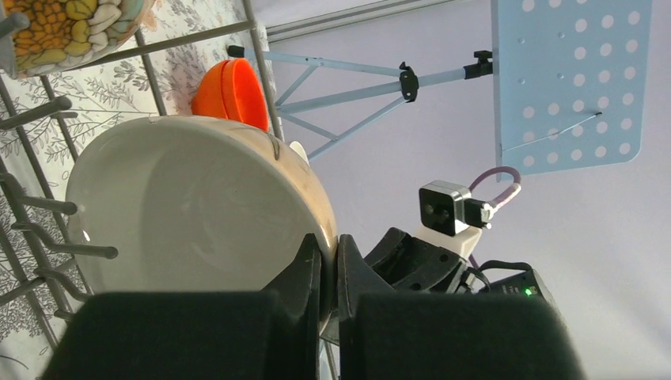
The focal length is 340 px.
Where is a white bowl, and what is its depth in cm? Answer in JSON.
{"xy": [206, 209], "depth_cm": 18.2}
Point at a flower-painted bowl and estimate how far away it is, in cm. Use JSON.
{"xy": [77, 31], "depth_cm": 13.2}
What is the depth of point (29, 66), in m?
0.133
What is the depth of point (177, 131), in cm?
13.2
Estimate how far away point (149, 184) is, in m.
0.163
